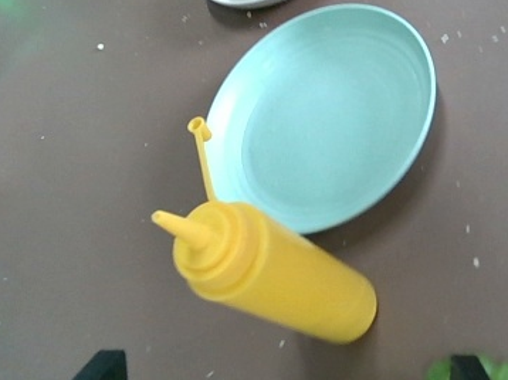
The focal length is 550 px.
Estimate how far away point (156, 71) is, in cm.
57.4
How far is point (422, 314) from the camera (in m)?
0.341
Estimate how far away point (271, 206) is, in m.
0.421
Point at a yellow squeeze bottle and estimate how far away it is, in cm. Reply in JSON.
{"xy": [249, 264], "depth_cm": 24.2}
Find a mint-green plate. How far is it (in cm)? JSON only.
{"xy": [318, 121], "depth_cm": 44.0}
